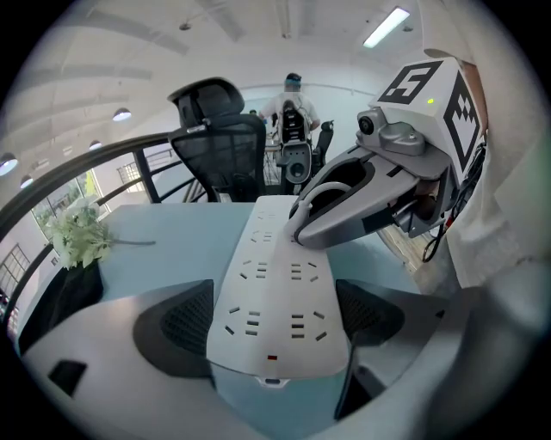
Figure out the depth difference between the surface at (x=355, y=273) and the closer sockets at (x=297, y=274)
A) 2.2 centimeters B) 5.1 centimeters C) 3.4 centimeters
C
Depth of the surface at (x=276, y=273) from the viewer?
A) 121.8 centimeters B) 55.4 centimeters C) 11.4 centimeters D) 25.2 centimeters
C
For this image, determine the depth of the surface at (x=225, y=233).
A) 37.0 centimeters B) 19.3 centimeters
B
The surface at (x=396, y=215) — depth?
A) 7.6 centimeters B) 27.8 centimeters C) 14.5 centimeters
A
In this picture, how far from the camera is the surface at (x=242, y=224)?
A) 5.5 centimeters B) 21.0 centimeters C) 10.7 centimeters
B
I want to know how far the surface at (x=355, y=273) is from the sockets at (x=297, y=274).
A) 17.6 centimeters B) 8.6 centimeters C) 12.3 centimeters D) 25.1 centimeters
B
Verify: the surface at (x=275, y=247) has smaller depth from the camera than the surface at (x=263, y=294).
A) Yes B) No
B
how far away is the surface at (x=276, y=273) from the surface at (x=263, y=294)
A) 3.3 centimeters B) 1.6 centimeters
A
